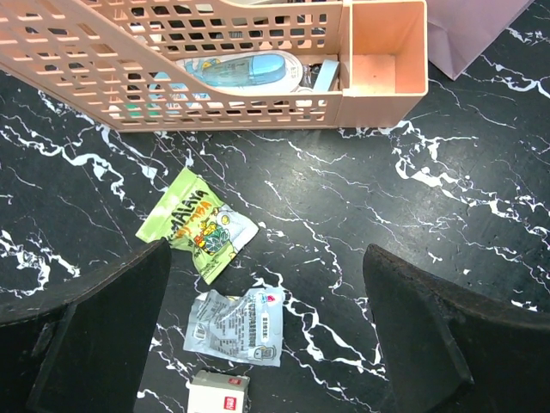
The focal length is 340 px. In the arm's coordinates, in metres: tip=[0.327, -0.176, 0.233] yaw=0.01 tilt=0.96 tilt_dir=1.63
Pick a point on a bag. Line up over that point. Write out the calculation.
Bag: at (462, 26)
Spot straight below the gripper: (281, 244)
Error right in the image ≈ 0.165 m
Error up in the image ≈ 0.196 m
Image right, in the arm's axes = (cos(yaw), sin(yaw)) = (cos(0.01), sin(0.01)) = (1.000, 0.010)
Image up, in the arm's axes = (-sin(yaw), cos(yaw)) = (-0.010, 1.000)
Move = error right · image right + error up · image up = 0.165 · (1.000, 0.010) + 0.196 · (-0.010, 1.000) = (0.163, 0.198) m
Goal = tip + move = (0.327, -0.176) + (0.163, 0.198) = (0.490, 0.022) m
Distance to move = √(0.163² + 0.198²) = 0.256 m
Lined up before the move (within 0.02 m)? 0.256 ≥ 0.02, so no
